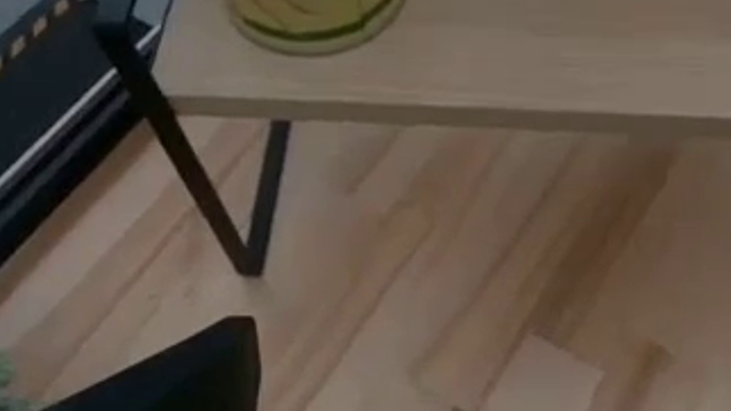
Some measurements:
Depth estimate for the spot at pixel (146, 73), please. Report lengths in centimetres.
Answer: About 25.1 cm.
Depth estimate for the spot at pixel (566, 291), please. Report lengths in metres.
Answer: Somewhere near 0.363 m.
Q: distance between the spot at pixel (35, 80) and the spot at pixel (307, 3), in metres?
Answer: My estimate is 1.508 m.
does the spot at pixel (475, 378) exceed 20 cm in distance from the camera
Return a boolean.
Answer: true
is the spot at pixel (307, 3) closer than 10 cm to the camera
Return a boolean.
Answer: false
